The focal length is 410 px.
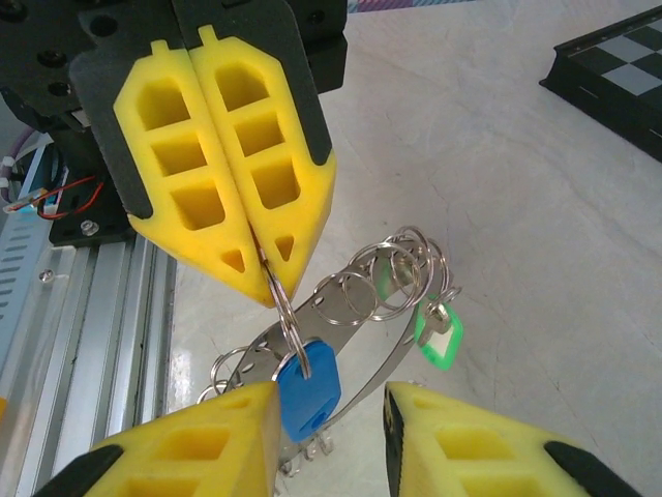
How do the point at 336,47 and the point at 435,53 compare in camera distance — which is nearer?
the point at 336,47

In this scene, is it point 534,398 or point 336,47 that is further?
point 534,398

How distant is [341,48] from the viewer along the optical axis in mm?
141

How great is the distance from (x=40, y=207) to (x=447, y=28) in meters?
0.516

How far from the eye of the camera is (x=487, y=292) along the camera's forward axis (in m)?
0.305

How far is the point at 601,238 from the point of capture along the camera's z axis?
33.0 cm

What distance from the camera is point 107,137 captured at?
0.293 ft

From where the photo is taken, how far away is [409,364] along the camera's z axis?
27.5 centimetres

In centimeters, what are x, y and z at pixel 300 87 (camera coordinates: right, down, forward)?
(-0.6, -3.8, 9.5)

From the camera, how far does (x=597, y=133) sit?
1.329ft

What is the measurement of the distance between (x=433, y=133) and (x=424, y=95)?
64 millimetres

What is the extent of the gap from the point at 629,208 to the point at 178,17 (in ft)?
1.283

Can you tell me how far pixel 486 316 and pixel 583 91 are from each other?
11.11 inches

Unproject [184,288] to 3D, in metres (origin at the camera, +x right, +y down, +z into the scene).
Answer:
(-0.110, 0.030, 0.315)

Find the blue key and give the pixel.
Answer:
[311,391]

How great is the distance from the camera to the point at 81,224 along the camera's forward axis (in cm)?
34.1

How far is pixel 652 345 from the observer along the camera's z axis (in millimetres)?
277

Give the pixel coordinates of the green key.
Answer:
[437, 338]

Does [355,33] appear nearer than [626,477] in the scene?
No
